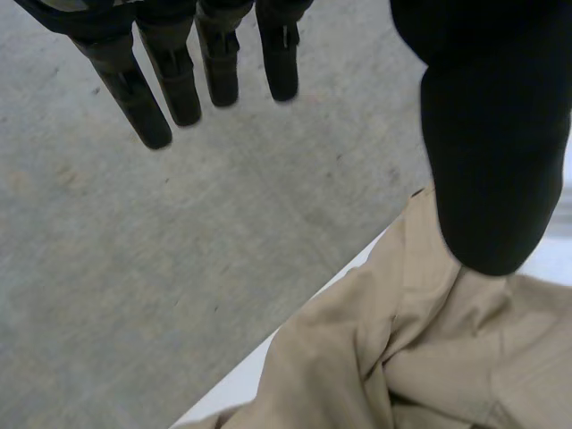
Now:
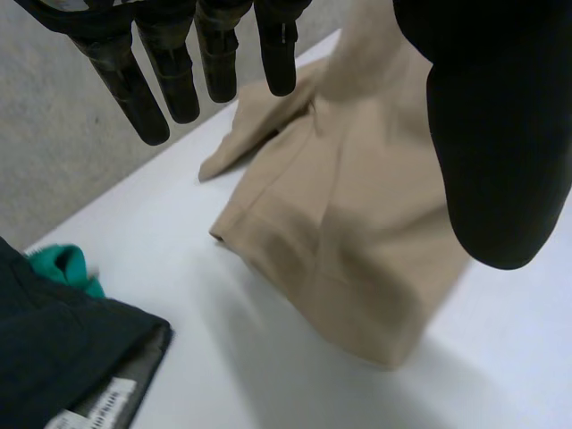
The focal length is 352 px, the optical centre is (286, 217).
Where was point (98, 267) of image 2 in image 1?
out of view
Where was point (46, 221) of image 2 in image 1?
[168, 415]
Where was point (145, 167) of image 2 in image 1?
[260, 350]
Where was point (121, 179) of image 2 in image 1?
[236, 363]
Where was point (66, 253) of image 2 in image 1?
out of view
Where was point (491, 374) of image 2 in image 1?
out of view
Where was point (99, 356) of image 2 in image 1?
out of view
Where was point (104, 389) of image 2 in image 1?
out of view
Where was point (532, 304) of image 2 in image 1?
out of view
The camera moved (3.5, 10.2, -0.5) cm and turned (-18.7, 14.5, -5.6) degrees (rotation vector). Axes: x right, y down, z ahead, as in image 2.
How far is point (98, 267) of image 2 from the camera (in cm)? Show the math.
Match in image 1: out of view, so can't triangulate
Depth ≈ 39.0 cm
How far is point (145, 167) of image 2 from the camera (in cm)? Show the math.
Match in image 1: (260, 350)
Lens distortion: small
Without the rotation = (260, 350) rotated by (18.7, -14.5, 5.6) degrees = (163, 225)
Shift in y = 225 - 167 = 58 px
Pixels from centre = 225 - 217 = 8 px
Depth = (focal length * move down - pixels from centre * move ahead) / shift = (352 * 10.2 - 8 * (-0.5)) / 58 = (3590.4 - (-4)) / 58 = 3594.4 / 58 = 62.0 cm
